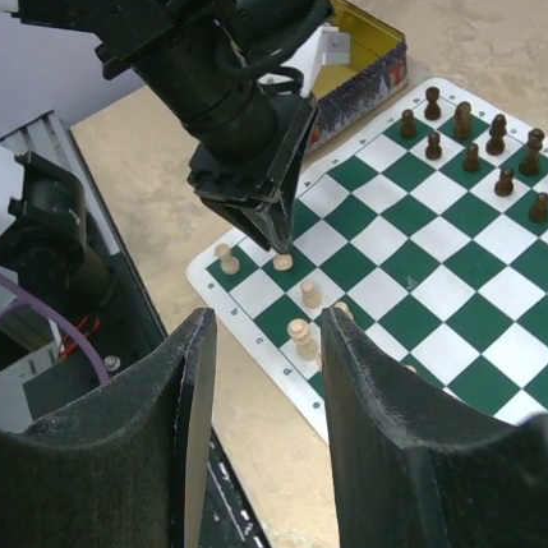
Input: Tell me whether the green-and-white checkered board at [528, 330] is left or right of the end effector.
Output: right
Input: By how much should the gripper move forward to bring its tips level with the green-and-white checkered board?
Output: 5.4 inches
